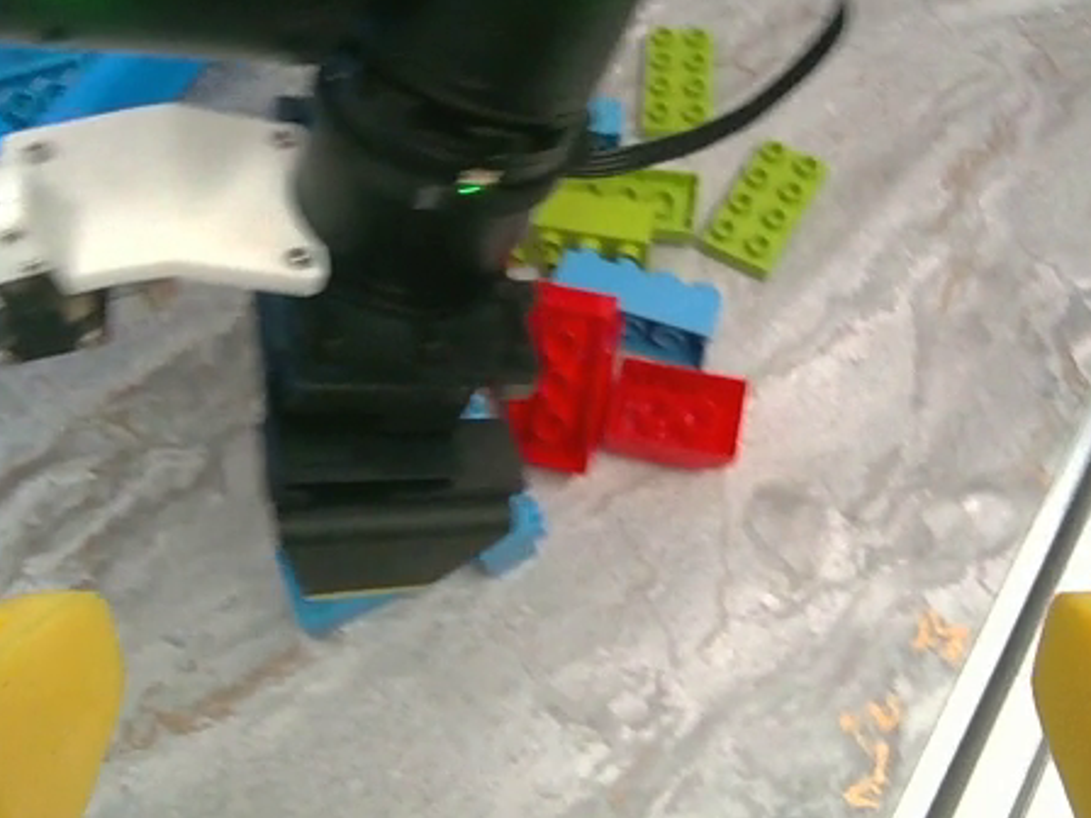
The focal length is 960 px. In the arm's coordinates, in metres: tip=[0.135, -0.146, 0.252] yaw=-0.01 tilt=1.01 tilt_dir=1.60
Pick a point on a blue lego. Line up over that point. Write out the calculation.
Blue lego: at (670, 312)
Where the gripper would land: (618, 810)
Error right in the image ≈ 0.024 m
Error up in the image ≈ 0.163 m
Image right, in the arm's axes = (cos(yaw), sin(yaw)) = (cos(-0.01), sin(-0.01)) = (1.000, -0.010)
Image up, in the arm's axes = (-sin(yaw), cos(yaw)) = (0.010, 1.000)
Move = error right · image right + error up · image up = 0.024 · (1.000, -0.010) + 0.163 · (0.010, 1.000) = (0.026, 0.163) m
Target = tip + move = (0.135, -0.146) + (0.026, 0.163) = (0.161, 0.017) m
Length of the move = √(0.026² + 0.163²) = 0.165 m
Lined up before moving (within 0.02 m)? 0.165 ≥ 0.02, so no
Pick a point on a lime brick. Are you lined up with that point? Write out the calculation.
Lime brick: at (751, 227)
Where the gripper would land: (618, 810)
Error right in the image ≈ 0.063 m
Error up in the image ≈ 0.218 m
Image right, in the arm's axes = (cos(yaw), sin(yaw)) = (cos(-0.01), sin(-0.01)) = (1.000, -0.010)
Image up, in the arm's axes = (-sin(yaw), cos(yaw)) = (0.010, 1.000)
Move = error right · image right + error up · image up = 0.063 · (1.000, -0.010) + 0.218 · (0.010, 1.000) = (0.065, 0.217) m
Target = tip + move = (0.135, -0.146) + (0.065, 0.217) = (0.200, 0.071) m
Length of the move = √(0.065² + 0.217²) = 0.227 m
Lined up (within 0.02 m)? 0.227 ≥ 0.02, so no
